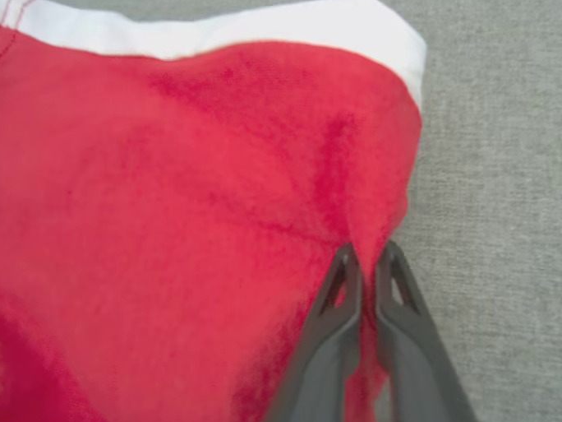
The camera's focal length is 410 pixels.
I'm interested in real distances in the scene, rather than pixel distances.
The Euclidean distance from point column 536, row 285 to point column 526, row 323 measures 1.2 cm.
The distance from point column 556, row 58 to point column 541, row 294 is 9.2 cm.
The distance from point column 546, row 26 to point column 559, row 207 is 8.0 cm.
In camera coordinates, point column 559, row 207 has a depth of 11.4 cm.
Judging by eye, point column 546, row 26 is 14.5 cm from the camera.
